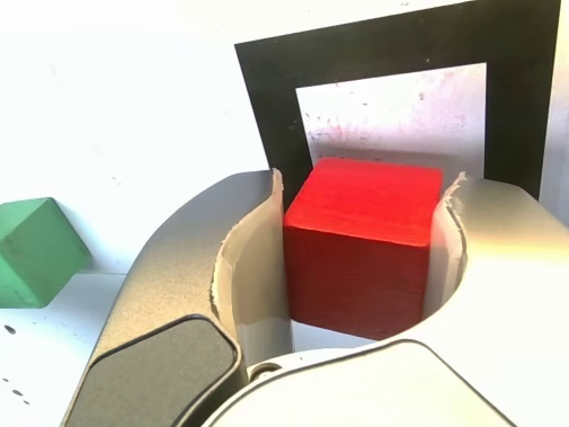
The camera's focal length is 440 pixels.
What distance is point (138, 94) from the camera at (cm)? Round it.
approximately 17 cm

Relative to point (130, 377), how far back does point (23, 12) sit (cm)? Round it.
approximately 10 cm

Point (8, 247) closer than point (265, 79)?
no

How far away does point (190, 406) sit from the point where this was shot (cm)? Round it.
approximately 6 cm

